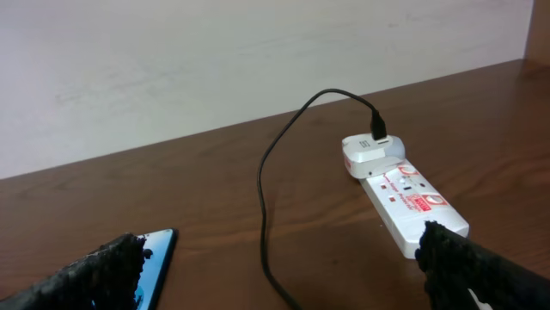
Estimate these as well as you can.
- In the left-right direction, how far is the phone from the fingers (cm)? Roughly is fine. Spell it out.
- left by fourteen centimetres
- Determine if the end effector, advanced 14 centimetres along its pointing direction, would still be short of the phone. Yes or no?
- yes
